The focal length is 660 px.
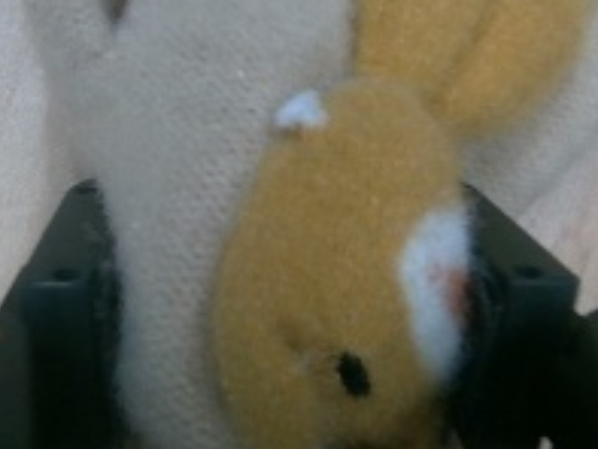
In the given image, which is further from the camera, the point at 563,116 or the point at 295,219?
the point at 563,116

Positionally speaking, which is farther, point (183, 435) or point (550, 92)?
point (550, 92)

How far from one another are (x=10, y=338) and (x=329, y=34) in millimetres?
46

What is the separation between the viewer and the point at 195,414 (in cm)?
6.3

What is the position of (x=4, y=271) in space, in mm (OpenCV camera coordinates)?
(-50, 8, 106)

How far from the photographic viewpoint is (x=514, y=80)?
0.087m

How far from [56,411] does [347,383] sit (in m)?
0.033

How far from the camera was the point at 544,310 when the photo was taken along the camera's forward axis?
69mm

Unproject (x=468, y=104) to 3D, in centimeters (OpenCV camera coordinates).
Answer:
(2.0, -1.4, 8.3)

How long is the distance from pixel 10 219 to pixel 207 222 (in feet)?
0.194

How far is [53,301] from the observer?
2.58 inches

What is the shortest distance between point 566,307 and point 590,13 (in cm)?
4.7

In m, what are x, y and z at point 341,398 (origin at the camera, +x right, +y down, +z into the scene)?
(0.004, 0.016, 0.062)

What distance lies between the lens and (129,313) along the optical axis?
0.066 metres

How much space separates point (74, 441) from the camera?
7.0cm

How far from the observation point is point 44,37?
111 millimetres

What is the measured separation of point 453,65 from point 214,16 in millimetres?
30

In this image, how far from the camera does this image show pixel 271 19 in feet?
0.227

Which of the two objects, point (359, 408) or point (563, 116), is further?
point (563, 116)

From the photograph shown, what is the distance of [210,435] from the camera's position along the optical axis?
64 mm
